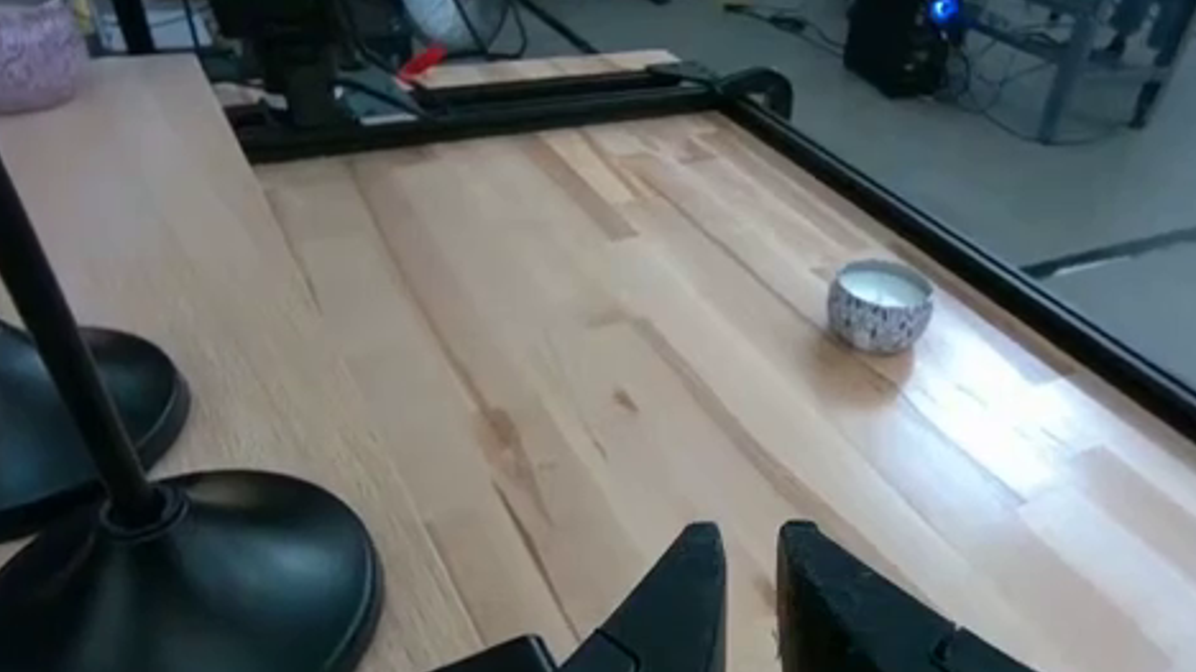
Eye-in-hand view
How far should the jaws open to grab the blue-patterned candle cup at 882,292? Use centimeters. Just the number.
6
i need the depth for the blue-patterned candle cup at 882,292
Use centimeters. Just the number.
50
